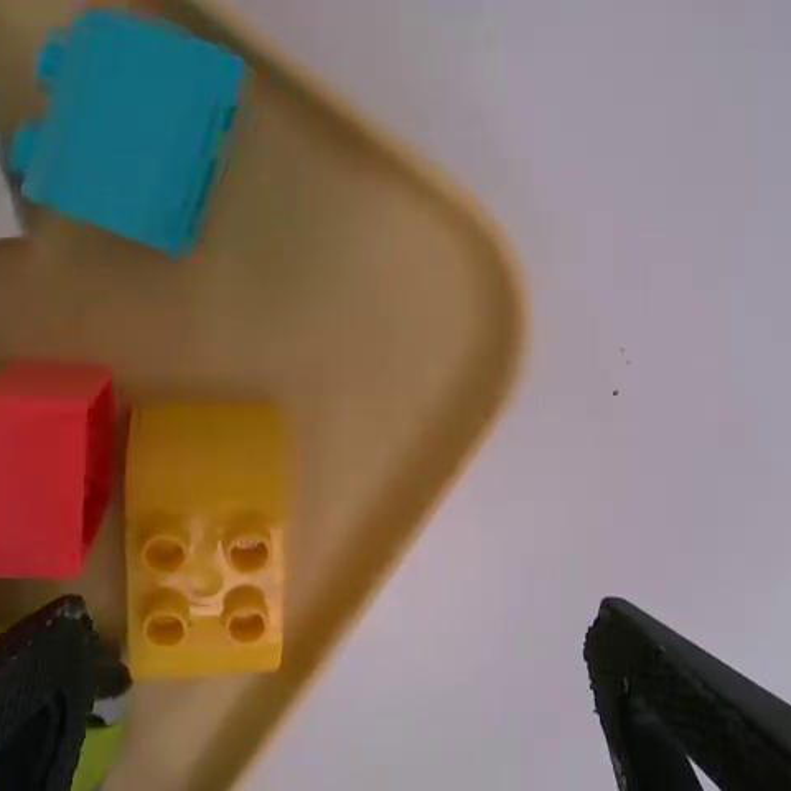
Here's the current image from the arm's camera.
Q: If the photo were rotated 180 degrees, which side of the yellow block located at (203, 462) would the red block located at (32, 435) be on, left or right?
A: right
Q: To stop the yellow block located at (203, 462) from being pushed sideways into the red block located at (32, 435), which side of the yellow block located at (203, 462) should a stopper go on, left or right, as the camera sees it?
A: left
